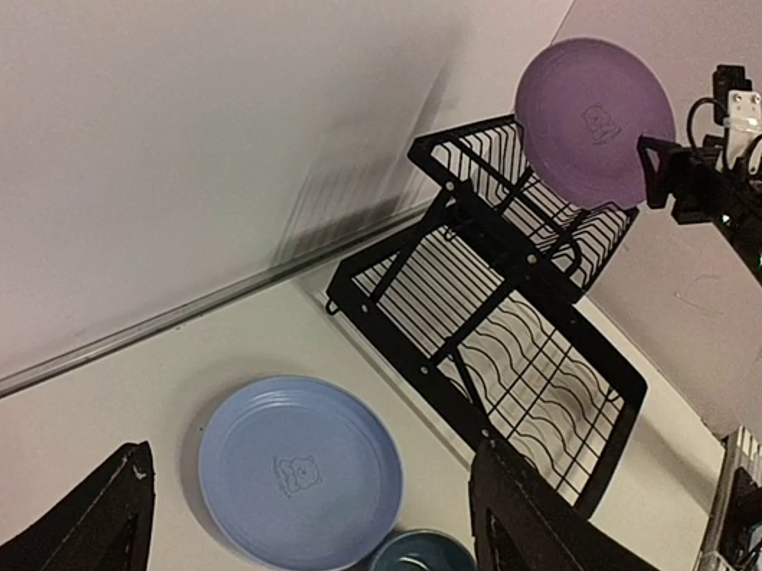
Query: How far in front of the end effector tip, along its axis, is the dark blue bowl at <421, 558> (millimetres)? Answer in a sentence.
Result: The along-axis distance from the fingertips to the dark blue bowl at <421, 558> works out to 146 millimetres.
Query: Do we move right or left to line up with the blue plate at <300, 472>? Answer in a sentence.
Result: Relative to my fingers, the blue plate at <300, 472> is on my left.
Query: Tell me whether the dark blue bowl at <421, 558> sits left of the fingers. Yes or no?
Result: no
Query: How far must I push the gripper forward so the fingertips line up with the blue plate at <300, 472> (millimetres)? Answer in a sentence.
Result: Measured along the approach axis, the fingertips are short of the blue plate at <300, 472> by 225 millimetres.
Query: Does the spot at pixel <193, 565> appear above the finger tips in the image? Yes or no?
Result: No.
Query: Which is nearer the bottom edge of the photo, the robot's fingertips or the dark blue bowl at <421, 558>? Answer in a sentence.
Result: The dark blue bowl at <421, 558> is nearer the bottom of the photo than the robot's fingertips.
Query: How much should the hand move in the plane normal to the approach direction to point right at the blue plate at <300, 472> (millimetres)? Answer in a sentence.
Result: To line the gripper up with the blue plate at <300, 472> in its own frame, it should move 13 millimetres to the left and 313 millimetres down.
